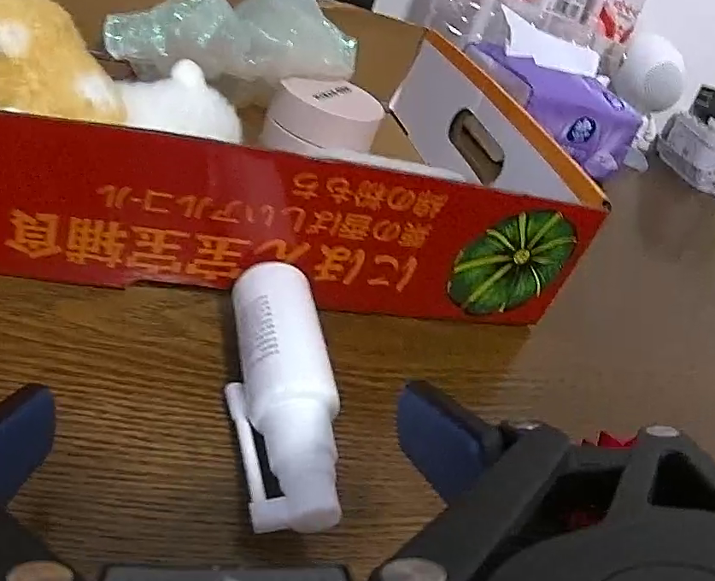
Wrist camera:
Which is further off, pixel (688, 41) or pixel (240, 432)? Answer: pixel (688, 41)
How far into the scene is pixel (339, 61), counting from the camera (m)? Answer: about 0.325 m
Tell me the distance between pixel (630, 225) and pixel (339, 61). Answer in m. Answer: about 0.280 m
